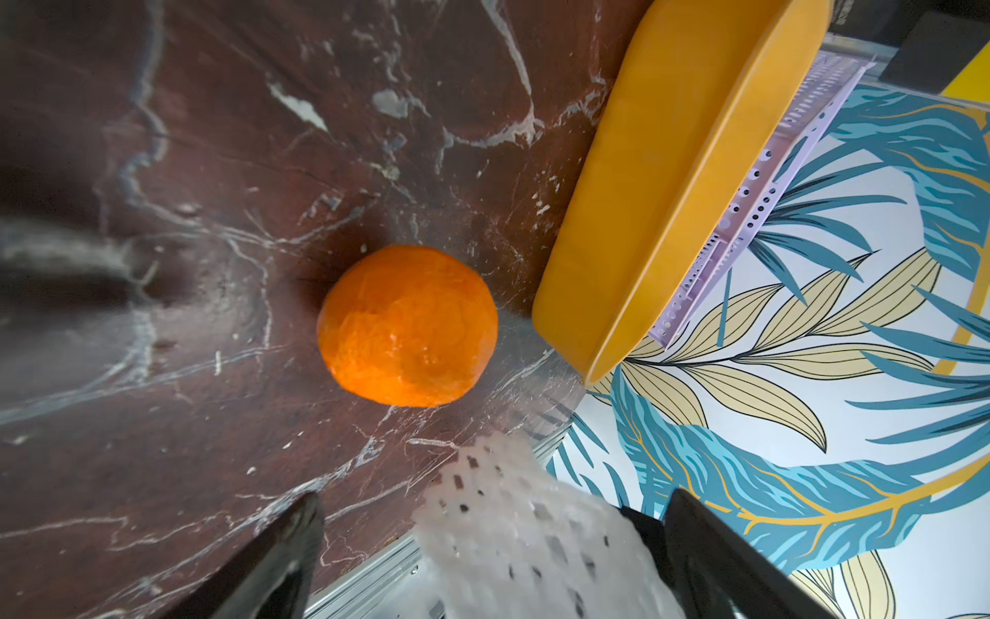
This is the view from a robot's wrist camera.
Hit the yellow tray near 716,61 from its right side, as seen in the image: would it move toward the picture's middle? Yes
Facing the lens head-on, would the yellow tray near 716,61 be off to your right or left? Left
